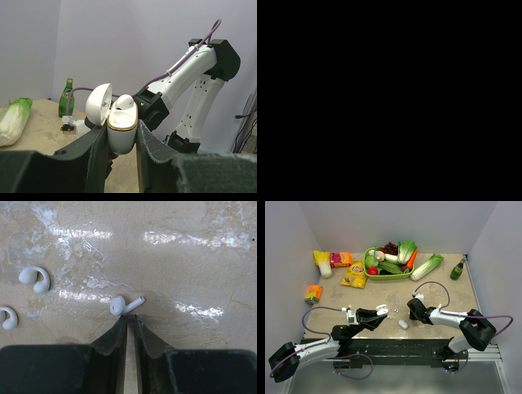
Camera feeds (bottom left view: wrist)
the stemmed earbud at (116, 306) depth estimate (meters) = 0.144
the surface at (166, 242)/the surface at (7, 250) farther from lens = surface at (7, 250)
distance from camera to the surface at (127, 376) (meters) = 0.170
